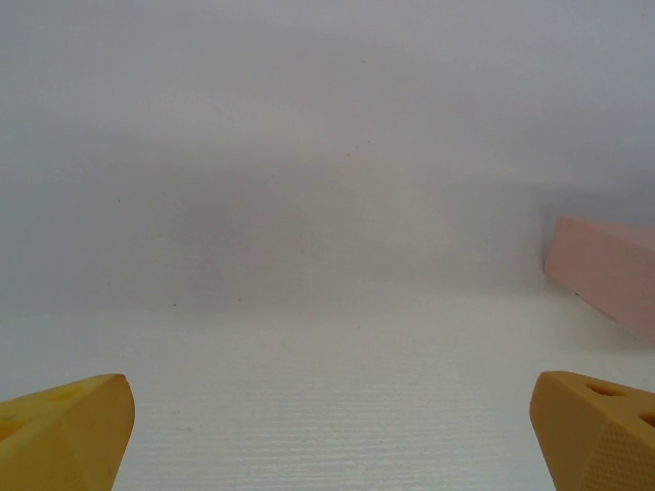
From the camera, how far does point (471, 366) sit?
238mm

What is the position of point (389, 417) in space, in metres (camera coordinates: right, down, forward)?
(0.036, 0.094, 0.218)

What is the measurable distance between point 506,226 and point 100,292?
0.25m

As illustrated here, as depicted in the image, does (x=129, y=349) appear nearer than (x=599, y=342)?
Yes

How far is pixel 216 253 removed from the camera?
22.6 centimetres

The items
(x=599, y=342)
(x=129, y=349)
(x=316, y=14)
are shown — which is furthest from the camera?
(x=316, y=14)

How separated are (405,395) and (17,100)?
27.3cm

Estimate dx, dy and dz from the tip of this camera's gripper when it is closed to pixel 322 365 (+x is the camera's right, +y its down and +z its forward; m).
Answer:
(-0.003, 0.031, 0.127)

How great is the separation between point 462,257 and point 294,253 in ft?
0.36

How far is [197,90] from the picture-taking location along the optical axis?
0.829ft

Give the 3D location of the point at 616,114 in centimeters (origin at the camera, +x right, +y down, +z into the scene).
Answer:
(24.3, -10.9, 33.0)

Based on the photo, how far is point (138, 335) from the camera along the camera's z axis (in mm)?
205

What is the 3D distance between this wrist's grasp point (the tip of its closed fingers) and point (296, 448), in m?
0.13

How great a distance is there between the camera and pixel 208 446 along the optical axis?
194 millimetres

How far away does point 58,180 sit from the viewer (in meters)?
0.22

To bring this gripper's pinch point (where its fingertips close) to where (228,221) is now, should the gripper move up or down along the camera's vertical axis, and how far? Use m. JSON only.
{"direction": "up", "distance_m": 0.049}

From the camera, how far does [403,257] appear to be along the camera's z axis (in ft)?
0.82

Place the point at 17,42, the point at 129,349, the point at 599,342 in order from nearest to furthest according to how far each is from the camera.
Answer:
1. the point at 129,349
2. the point at 17,42
3. the point at 599,342

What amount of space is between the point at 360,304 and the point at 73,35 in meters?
0.24

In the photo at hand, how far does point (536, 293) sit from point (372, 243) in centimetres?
11.6

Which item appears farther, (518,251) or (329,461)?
(518,251)

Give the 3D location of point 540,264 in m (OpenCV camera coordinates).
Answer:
(0.147, 0.013, 0.270)

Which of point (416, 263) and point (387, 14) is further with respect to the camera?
point (387, 14)

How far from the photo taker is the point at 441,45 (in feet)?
1.02

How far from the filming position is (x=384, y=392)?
0.729 feet

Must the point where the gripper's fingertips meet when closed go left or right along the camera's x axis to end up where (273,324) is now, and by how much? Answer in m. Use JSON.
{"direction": "left", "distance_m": 0.030}

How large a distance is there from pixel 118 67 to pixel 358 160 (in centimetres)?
15.8
